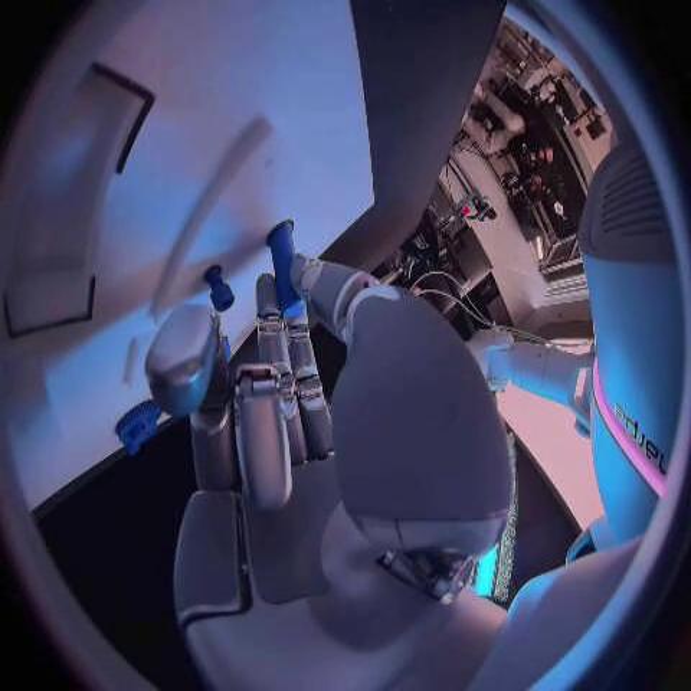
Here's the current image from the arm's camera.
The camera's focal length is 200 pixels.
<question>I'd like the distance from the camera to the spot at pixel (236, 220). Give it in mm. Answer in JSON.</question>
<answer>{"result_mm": 85}</answer>
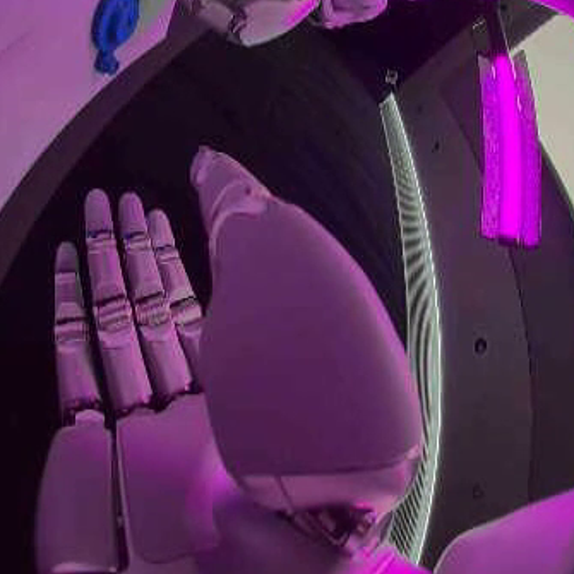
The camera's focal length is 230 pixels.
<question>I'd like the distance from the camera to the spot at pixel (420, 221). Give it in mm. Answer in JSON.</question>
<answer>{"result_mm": 2017}</answer>
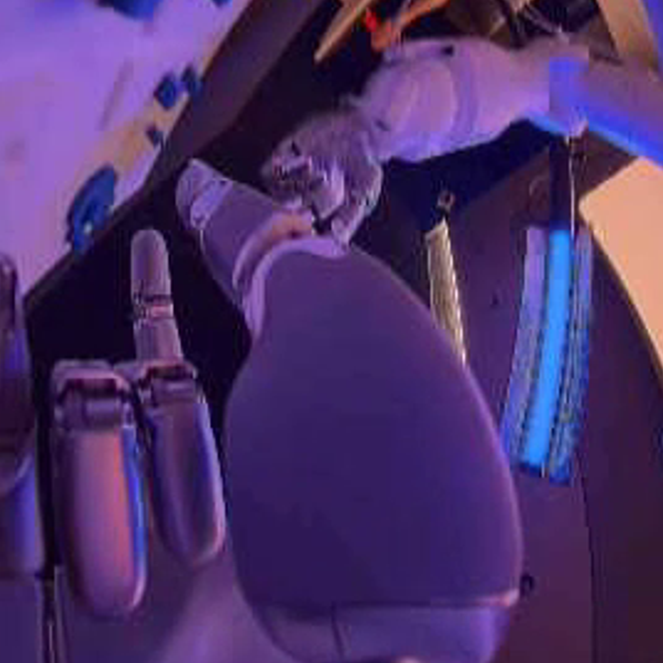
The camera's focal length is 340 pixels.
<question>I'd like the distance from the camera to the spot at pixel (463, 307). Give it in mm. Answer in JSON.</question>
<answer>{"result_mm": 2728}</answer>
